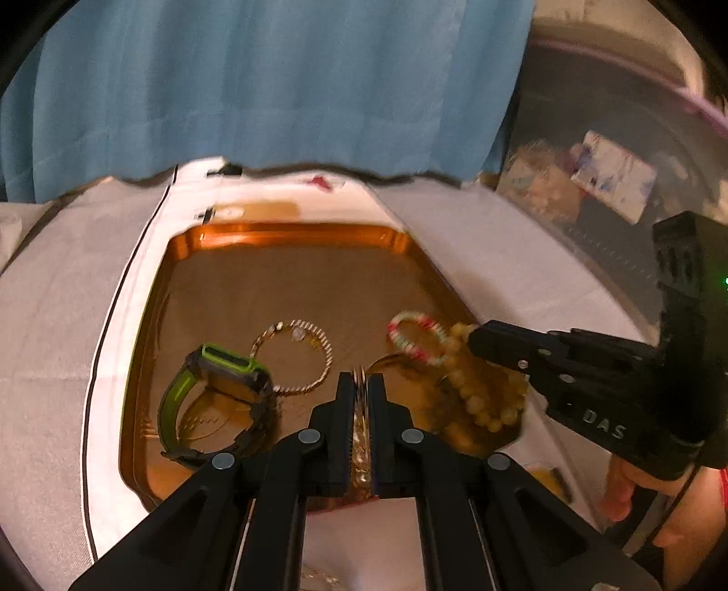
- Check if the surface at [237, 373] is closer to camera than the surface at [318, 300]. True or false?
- True
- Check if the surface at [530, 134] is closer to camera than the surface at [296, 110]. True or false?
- False
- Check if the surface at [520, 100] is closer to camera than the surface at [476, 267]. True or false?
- False
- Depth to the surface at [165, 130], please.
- The camera is 29.1 cm from the surface at [165, 130].
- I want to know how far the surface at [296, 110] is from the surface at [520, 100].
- Roughly 50.4 cm in a straight line.
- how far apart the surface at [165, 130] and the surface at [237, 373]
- Roughly 43.0 cm.
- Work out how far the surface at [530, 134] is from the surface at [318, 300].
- 59.6 cm
